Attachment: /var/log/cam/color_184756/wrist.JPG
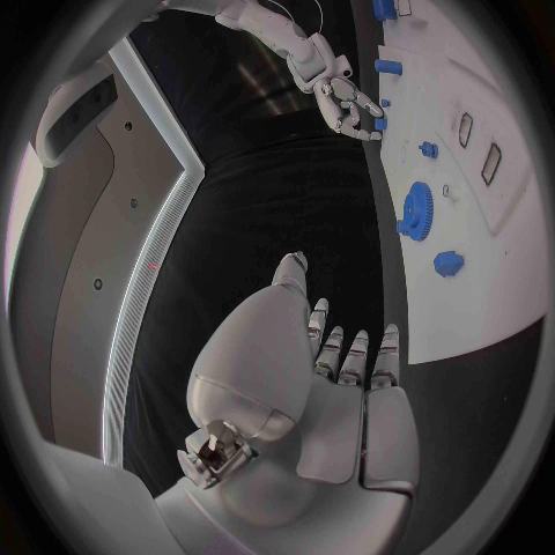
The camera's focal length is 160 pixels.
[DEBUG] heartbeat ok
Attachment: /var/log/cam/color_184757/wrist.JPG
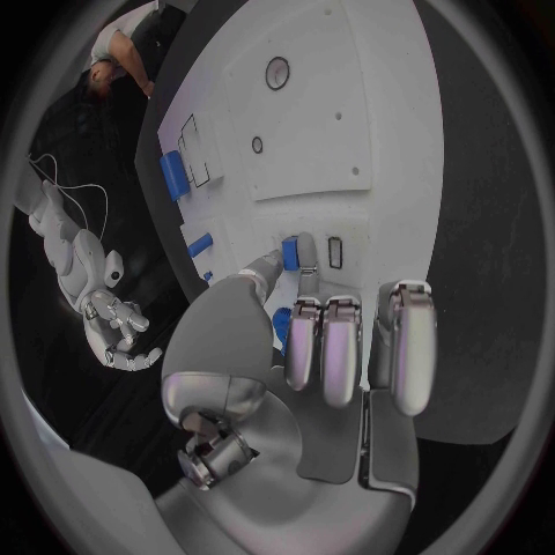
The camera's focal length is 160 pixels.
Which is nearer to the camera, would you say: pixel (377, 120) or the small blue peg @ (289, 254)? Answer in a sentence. Of pixel (377, 120) and the small blue peg @ (289, 254), the lower depth value goes to pixel (377, 120).
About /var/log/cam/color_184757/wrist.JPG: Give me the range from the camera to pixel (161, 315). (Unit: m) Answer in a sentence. The distance from the camera to pixel (161, 315) is 0.992 m.
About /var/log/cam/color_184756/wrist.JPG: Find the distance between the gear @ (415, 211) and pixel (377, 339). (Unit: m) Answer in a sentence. The gear @ (415, 211) and pixel (377, 339) are 0.414 m apart.
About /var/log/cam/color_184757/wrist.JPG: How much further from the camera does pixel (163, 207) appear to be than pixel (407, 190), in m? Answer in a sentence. Relative to pixel (407, 190), pixel (163, 207) is further back by 0.265 m.
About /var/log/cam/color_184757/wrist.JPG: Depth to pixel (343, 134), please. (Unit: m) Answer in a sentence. From the lens, pixel (343, 134) is about 0.077 m away.
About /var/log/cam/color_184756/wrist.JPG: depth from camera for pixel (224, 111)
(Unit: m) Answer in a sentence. From where the picture was taken, pixel (224, 111) is about 1.068 m away.
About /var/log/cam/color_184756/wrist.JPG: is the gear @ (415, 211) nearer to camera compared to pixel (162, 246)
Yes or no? Yes
